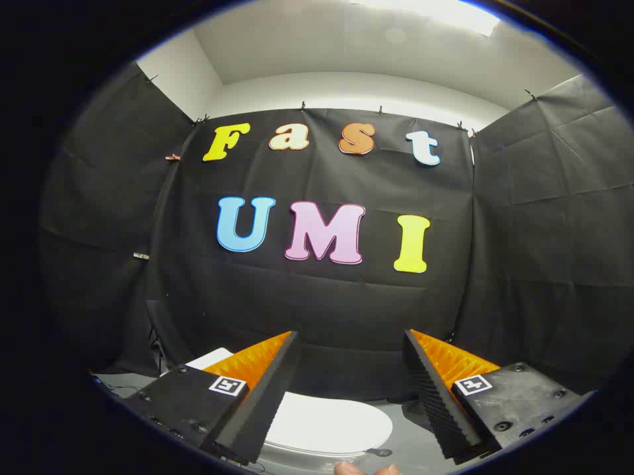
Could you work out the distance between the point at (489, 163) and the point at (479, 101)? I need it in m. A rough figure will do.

0.99 metres

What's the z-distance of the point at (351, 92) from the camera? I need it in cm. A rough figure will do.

113 centimetres

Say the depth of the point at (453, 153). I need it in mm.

966 millimetres

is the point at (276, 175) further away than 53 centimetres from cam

yes

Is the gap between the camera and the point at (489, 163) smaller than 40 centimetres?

no

